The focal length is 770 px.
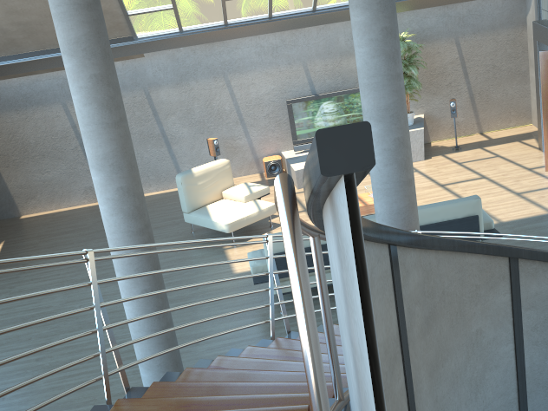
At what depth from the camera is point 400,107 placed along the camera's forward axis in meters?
6.39

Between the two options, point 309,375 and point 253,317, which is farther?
point 253,317

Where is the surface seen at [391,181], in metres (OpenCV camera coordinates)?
(1.01, -0.20, 6.55)

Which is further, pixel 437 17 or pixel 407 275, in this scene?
pixel 437 17

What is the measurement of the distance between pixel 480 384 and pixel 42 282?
7865 millimetres

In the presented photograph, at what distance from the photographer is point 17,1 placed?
1131cm

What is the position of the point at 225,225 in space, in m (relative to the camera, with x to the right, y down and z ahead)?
(-0.72, 0.29, 11.40)

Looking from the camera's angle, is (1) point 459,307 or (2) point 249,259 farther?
(2) point 249,259

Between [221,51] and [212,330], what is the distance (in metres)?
7.03

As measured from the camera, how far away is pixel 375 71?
6272 mm

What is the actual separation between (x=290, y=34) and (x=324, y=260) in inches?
266

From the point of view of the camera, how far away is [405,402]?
3938mm

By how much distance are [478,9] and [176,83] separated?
5.96 m

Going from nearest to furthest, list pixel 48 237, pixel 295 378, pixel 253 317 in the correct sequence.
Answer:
pixel 295 378 → pixel 253 317 → pixel 48 237

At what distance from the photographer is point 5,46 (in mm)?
12651

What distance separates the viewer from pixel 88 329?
31.3 ft

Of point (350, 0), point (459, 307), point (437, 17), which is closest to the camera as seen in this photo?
point (459, 307)

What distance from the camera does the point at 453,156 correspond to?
14.2m

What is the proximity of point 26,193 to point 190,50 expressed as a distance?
4.14 metres

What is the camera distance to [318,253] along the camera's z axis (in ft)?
9.38

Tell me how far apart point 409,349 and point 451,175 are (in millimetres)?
9432

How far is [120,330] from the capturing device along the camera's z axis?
30.7 feet

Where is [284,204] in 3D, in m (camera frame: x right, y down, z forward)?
(0.02, 0.00, 1.58)
